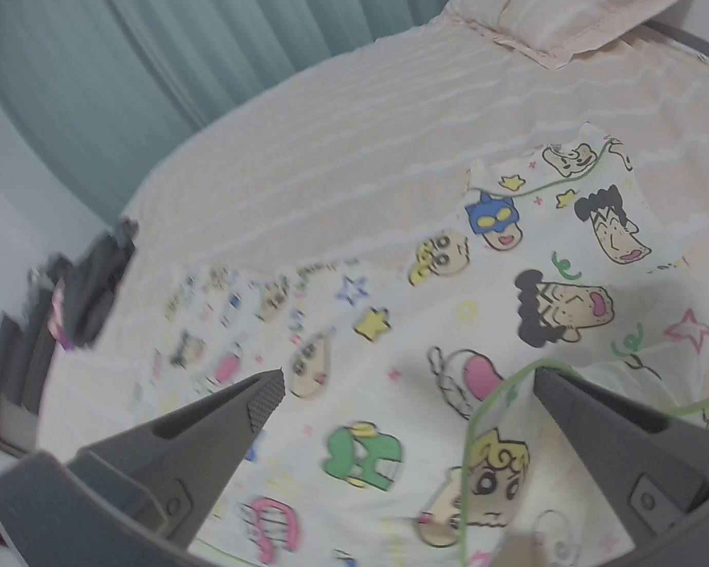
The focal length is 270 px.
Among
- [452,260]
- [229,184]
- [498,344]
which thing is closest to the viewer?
[498,344]

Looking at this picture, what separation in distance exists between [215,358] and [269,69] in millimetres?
1371

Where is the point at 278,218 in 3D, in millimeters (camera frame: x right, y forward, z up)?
(-96, 321, 78)

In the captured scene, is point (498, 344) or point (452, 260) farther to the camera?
point (452, 260)

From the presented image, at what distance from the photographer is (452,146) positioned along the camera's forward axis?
0.797ft

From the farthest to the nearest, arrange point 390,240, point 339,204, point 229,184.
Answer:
point 229,184 > point 339,204 > point 390,240

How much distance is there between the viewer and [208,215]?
0.438m

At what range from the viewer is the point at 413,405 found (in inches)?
5.68

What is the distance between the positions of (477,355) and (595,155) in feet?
0.620

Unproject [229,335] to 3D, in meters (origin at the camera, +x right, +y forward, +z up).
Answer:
(-0.120, 0.251, -0.051)

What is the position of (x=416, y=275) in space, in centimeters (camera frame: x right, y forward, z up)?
(4.2, 17.5, 0.5)

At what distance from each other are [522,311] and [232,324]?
25.0 cm

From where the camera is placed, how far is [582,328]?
0.372ft

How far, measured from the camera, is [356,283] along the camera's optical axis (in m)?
0.205

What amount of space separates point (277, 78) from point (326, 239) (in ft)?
4.263

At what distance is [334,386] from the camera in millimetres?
173

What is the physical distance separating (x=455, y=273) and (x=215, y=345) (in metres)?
0.235

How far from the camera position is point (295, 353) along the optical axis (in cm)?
20.5

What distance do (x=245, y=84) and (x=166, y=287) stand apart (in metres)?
1.244

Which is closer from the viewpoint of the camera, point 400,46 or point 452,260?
point 452,260

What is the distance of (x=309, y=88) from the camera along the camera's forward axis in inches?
24.63

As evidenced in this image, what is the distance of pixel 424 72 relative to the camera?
1.244ft

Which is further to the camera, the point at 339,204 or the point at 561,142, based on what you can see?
the point at 339,204
